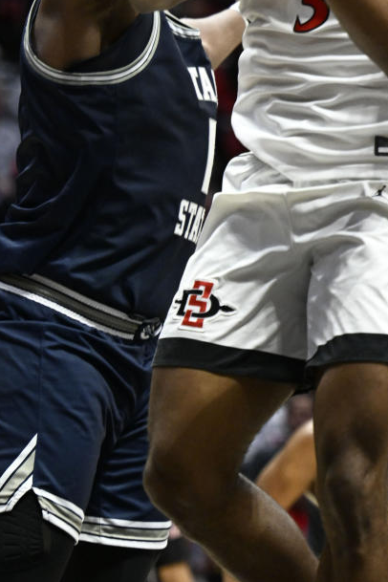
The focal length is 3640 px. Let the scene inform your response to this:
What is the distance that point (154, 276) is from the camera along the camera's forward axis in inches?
352

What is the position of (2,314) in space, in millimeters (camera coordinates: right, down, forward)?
(-462, 58, 8789)

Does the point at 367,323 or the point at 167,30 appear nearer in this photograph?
the point at 367,323

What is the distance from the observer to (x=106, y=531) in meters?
8.78

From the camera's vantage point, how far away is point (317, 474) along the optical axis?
785cm

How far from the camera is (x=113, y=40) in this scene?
8.89 m

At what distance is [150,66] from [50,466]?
1165 mm

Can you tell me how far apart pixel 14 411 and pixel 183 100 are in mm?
1073

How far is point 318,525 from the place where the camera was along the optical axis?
513 inches

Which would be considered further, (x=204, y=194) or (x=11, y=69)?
(x=11, y=69)

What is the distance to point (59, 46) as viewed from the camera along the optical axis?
8.75 meters

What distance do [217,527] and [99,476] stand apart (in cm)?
74

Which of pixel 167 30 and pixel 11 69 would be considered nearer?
pixel 167 30

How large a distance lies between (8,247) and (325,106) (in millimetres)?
1138

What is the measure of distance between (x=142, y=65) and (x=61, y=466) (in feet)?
3.67

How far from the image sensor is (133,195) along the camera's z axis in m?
8.85

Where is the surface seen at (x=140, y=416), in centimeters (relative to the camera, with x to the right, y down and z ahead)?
(-13, 31, 901)

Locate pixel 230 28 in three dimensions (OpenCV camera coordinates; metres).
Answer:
(0.10, -0.72, 9.94)

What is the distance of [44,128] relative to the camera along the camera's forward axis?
884 cm

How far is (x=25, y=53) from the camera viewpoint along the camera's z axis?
8921 millimetres

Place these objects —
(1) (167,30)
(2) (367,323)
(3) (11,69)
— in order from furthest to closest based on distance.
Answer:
(3) (11,69), (1) (167,30), (2) (367,323)

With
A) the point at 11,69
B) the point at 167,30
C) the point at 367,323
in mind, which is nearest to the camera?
the point at 367,323

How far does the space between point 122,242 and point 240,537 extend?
3.13 feet
